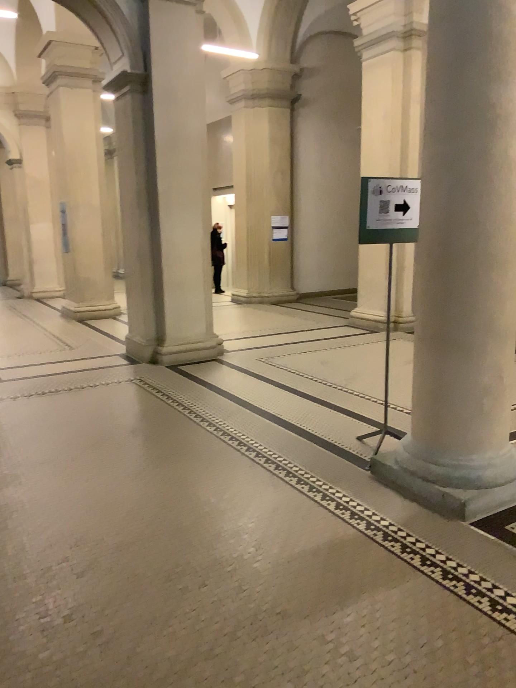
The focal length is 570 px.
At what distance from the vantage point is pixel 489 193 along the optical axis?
2.84m

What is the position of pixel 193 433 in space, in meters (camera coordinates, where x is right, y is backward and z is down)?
(-0.48, -4.34, 0.73)

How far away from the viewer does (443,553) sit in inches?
105

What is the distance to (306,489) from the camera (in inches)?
133

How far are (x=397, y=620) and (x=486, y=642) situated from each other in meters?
0.32

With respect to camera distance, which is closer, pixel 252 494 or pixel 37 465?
pixel 252 494

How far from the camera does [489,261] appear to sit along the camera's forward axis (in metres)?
2.91

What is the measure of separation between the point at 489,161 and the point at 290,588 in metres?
2.22

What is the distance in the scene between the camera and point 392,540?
280cm

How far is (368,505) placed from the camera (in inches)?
124

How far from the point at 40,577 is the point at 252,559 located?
0.95 metres

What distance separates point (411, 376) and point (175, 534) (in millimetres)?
1581

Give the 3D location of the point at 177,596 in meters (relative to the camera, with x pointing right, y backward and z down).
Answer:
(-0.33, -2.39, 1.09)

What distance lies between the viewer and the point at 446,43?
2908mm

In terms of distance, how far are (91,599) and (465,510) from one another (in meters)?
1.89

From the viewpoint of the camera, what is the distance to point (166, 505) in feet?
10.5

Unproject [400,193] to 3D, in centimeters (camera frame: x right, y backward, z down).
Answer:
(90, -356, -89)

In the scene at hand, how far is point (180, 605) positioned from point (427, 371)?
1.81 metres

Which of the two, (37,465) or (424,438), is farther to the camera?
(37,465)

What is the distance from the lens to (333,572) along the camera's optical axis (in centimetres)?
255
